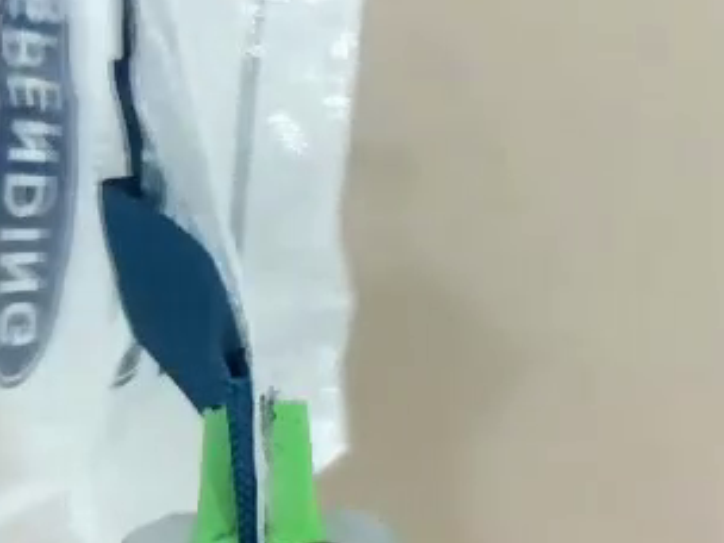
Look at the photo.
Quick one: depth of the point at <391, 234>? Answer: ~40.4 cm.
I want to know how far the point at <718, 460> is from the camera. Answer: ~40.1 cm.
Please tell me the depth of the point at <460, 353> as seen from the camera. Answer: ~40.3 cm.
